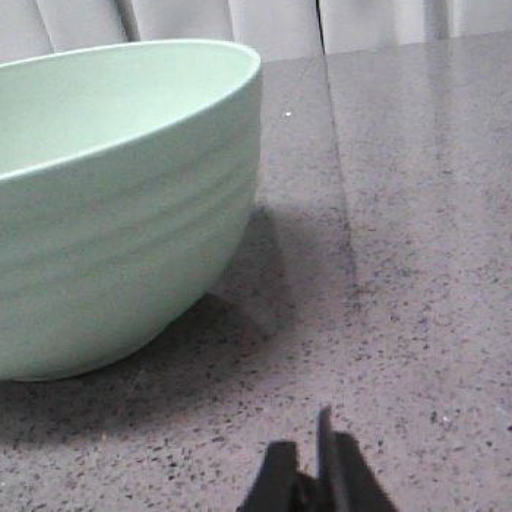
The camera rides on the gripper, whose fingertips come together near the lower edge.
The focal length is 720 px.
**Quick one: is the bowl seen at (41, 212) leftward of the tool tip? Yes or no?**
Yes.

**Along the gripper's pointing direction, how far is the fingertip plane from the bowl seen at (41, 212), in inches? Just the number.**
3.9

